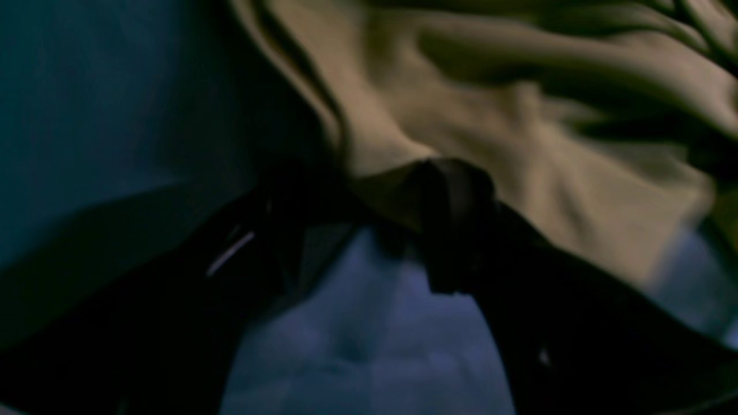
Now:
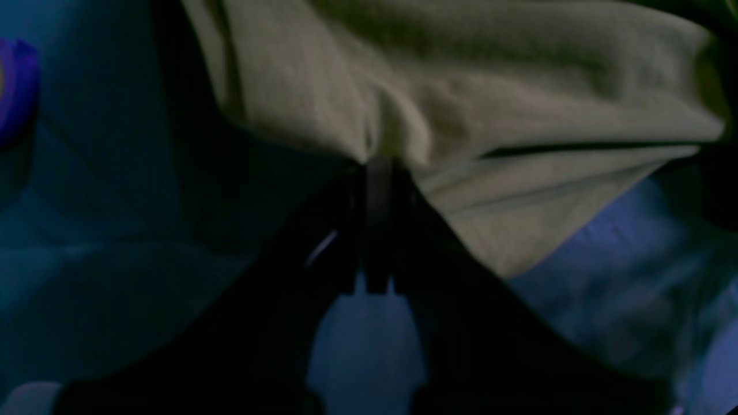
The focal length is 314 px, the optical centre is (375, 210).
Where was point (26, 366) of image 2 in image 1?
out of view
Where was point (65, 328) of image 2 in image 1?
out of view
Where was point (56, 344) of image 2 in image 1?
out of view
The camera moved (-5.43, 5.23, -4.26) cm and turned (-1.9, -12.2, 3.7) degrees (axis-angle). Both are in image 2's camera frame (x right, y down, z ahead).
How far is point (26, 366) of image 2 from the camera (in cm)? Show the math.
In image 1: out of view, so can't triangulate
Estimated depth ≈ 13.2 cm
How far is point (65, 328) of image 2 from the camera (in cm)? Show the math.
In image 1: out of view, so can't triangulate
Estimated depth ≈ 13.4 cm
